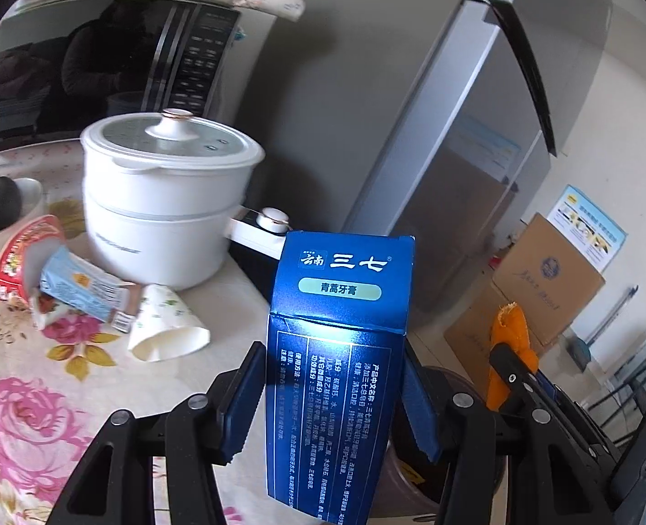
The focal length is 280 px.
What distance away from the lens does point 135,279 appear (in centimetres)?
27.3

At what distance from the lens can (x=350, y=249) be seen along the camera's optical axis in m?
0.114

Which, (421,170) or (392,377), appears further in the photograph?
(421,170)

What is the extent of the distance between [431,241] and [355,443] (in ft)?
1.422

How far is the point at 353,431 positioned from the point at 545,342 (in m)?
0.905

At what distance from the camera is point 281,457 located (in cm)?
10.6

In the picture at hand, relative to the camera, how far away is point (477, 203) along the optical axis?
1.644 ft

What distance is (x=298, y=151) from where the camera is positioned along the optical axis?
1.638 ft

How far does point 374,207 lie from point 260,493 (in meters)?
0.370

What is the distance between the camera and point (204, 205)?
26.7cm

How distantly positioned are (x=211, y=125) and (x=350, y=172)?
22.2 cm

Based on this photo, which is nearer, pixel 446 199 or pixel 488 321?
pixel 446 199

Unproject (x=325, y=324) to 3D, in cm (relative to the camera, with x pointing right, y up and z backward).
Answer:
(0.1, -2.4, -10.6)

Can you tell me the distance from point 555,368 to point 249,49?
7.089ft

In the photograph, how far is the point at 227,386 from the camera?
0.082 m

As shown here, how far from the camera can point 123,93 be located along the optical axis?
11.71 inches

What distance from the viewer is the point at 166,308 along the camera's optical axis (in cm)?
26.1

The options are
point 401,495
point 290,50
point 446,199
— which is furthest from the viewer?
point 290,50

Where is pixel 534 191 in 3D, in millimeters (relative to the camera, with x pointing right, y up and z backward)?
(758, 269, -778)

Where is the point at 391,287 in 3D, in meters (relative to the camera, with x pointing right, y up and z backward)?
(0.026, -0.009, -0.104)

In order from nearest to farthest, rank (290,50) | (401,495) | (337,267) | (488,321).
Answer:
1. (337,267)
2. (401,495)
3. (290,50)
4. (488,321)

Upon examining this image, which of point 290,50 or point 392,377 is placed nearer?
point 392,377

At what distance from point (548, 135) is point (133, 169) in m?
0.933
